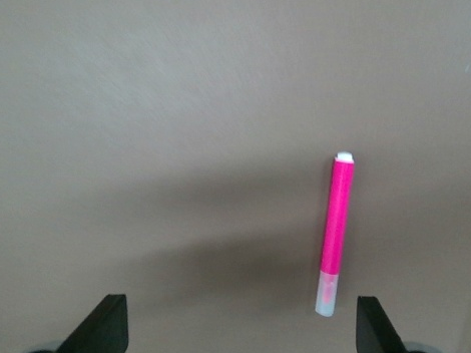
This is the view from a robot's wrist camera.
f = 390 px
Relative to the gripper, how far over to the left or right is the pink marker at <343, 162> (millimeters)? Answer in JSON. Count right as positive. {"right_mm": 67}
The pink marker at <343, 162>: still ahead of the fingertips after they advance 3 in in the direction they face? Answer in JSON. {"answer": true}
